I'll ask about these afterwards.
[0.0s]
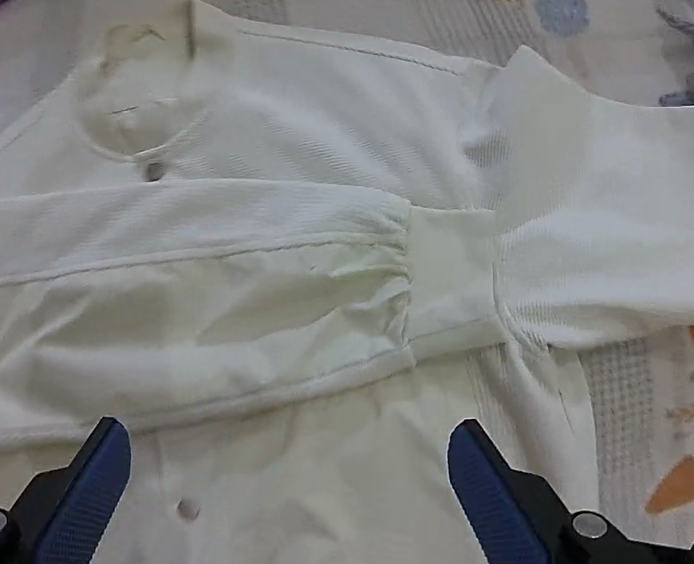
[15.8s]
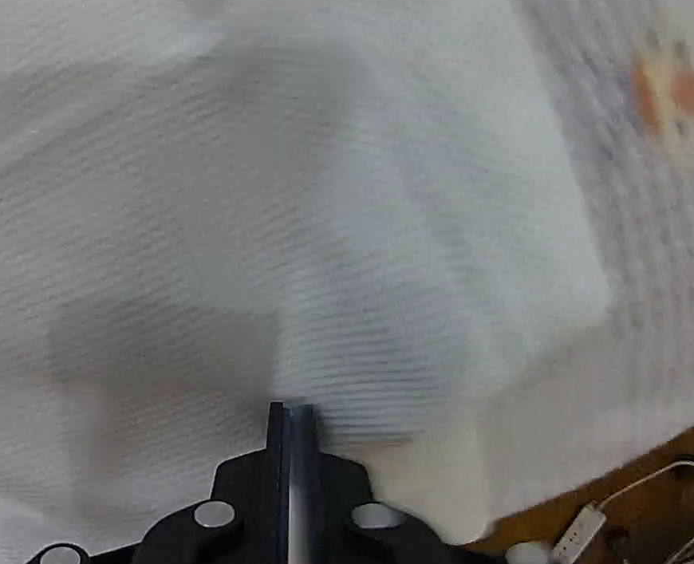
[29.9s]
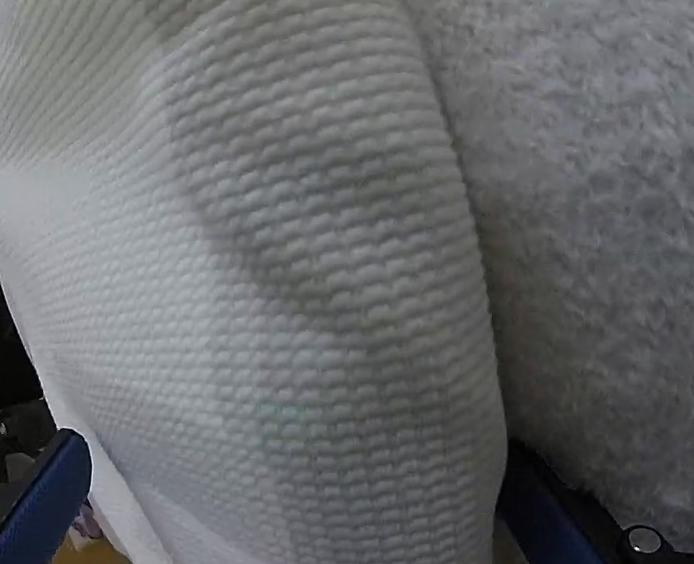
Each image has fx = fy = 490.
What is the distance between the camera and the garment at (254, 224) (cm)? It's 6.6 cm away.
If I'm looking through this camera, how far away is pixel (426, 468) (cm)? About 7.2 cm from the camera.
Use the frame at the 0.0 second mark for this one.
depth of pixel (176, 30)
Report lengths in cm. It's roughly 39.8 cm from the lens.
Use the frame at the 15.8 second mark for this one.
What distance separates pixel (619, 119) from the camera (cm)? Roughly 10.9 cm.
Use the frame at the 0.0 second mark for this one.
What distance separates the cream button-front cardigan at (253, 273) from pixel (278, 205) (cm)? roughly 5.2 cm
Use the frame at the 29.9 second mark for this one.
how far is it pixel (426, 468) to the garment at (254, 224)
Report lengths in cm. Around 4.4 cm, point to point.
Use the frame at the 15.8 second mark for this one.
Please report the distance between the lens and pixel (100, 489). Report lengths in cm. Its depth is about 12.9 cm.
